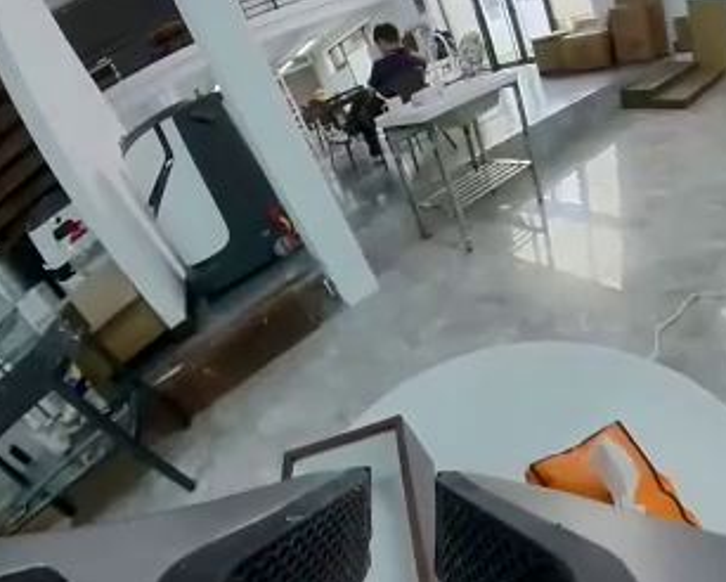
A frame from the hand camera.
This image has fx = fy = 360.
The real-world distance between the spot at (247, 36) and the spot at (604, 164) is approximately 227cm.
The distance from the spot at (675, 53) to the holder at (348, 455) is 582cm.
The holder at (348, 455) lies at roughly 32cm from the camera.
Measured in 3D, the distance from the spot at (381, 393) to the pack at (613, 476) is 122cm.
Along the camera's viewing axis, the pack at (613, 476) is 18cm out.
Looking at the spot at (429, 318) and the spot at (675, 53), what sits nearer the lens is the spot at (429, 318).
